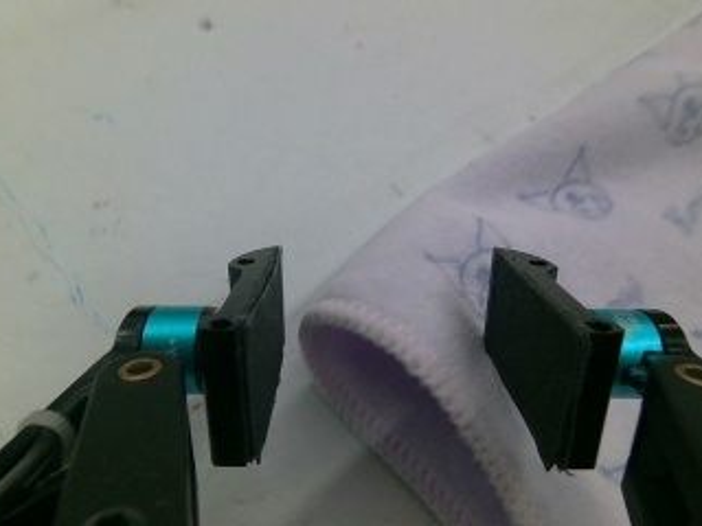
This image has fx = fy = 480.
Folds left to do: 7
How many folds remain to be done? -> There are 7 folds left to do.
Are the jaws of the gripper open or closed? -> The jaws of the gripper are open.
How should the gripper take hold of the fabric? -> Pinch the raised edge gently.
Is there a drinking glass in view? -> No, there is not.
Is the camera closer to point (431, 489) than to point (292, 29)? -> Yep
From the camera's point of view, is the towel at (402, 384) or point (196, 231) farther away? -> Point (196, 231)
